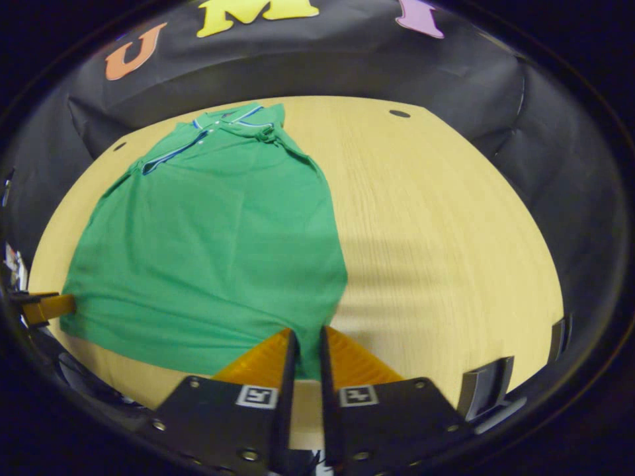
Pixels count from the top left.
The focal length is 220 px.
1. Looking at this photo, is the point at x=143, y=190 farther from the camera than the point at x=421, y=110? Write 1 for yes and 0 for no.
0
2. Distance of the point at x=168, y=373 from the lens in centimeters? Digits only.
11.7
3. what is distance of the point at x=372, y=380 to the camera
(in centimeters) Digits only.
7.6
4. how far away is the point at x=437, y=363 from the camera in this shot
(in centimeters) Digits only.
13.5
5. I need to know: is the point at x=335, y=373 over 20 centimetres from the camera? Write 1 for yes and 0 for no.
0
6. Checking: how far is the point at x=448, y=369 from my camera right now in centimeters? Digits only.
13.0
